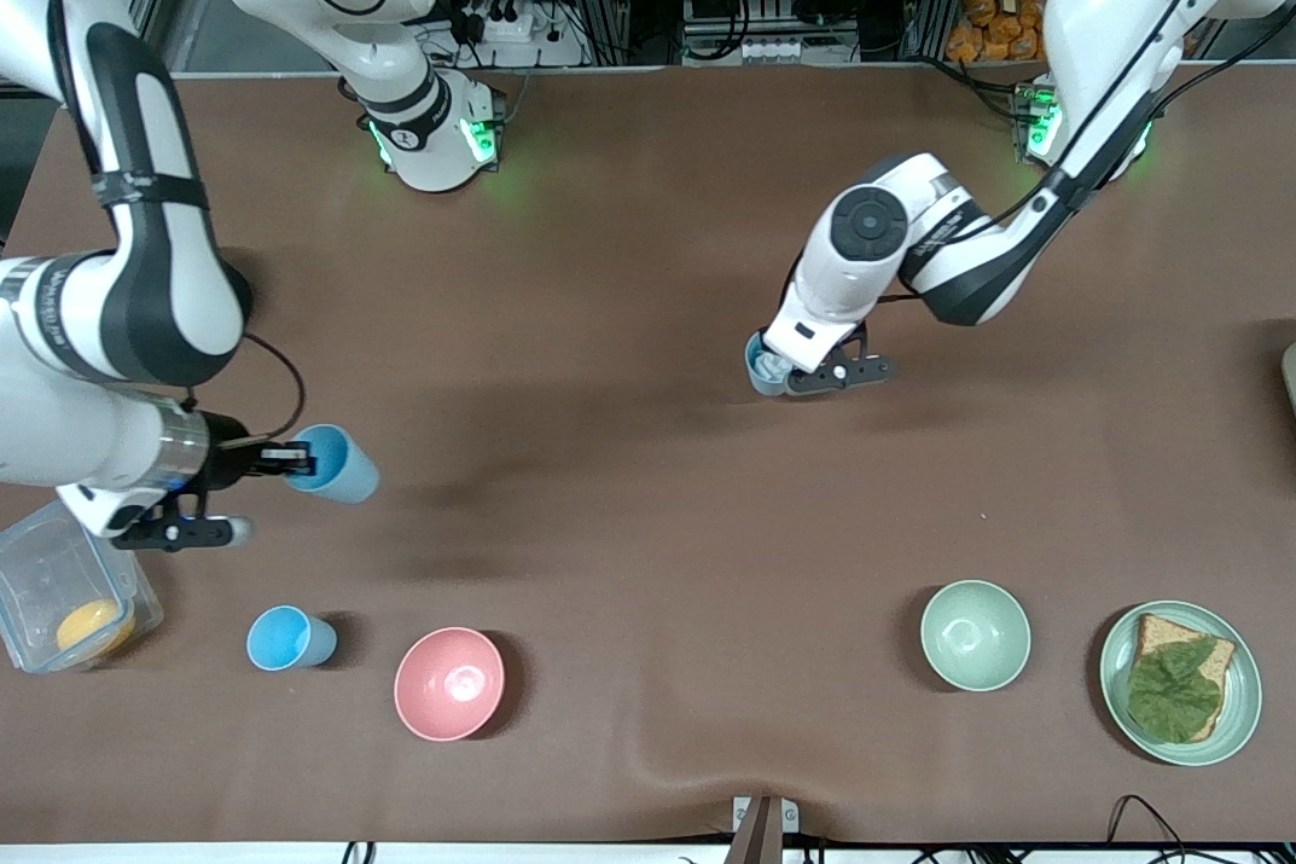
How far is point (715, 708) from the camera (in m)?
1.001
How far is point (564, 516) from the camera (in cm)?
109.4
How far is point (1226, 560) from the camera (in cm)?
105.3
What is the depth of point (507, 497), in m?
1.100
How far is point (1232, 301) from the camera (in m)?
1.188
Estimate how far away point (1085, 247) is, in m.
1.216
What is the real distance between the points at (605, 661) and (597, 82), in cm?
94.4
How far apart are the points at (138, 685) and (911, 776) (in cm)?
98.8
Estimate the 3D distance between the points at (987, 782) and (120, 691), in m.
1.101
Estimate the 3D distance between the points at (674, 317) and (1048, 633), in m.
0.683
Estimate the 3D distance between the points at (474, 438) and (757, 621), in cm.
48.1
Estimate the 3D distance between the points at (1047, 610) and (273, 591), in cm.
102.4
